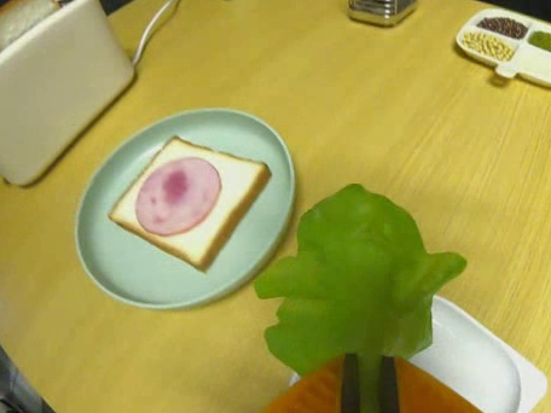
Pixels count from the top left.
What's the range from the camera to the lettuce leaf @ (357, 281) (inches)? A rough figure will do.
~6 inches
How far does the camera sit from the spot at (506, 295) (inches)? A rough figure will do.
~9 inches
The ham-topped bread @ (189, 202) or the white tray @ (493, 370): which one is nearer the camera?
The white tray
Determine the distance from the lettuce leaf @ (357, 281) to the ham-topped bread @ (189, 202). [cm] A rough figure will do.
~20 centimetres
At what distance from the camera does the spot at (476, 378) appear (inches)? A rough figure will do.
~8 inches
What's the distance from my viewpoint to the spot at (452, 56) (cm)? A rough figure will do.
~41 centimetres
